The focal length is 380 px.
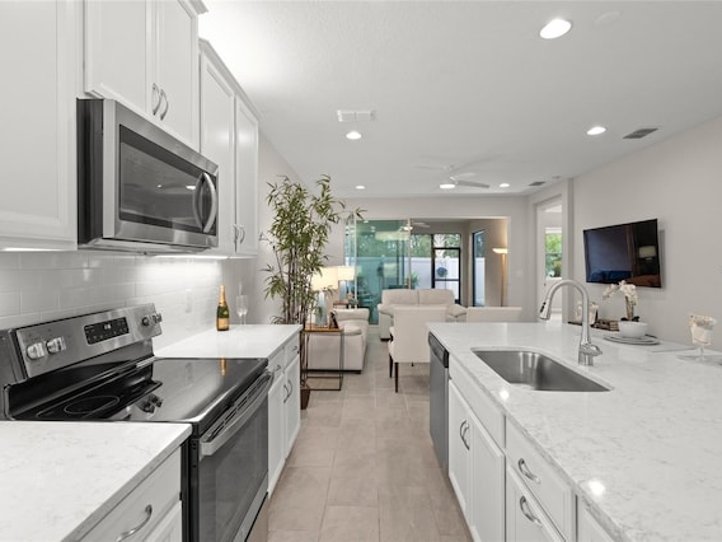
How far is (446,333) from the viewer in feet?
8.13

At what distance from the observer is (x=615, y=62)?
8.32 feet

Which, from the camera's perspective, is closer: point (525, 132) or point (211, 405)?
point (211, 405)

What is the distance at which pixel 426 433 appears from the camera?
10.3 ft

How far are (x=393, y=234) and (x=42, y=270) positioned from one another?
6.77m

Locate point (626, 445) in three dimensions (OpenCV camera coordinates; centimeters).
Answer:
(63, 41, 91)

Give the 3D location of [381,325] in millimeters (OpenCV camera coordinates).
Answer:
(375, 972, 6905)

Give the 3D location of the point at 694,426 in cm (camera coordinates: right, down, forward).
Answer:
(87, 41, 101)

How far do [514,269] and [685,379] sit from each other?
6434mm

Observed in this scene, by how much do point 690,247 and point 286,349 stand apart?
413 centimetres

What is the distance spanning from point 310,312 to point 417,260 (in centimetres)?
577

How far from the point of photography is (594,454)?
876 millimetres

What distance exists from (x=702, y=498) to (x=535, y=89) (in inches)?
115

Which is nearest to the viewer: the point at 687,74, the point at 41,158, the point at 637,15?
the point at 41,158

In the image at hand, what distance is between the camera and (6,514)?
68 cm

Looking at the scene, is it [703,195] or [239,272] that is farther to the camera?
[703,195]

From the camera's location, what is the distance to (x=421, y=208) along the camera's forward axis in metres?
7.58

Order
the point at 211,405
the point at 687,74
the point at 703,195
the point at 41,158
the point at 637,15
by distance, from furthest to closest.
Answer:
the point at 703,195, the point at 687,74, the point at 637,15, the point at 211,405, the point at 41,158

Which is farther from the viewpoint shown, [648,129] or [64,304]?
[648,129]

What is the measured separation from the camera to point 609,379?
1435mm

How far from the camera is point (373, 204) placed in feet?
25.1

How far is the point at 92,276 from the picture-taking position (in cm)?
153

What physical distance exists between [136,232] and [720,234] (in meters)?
4.67
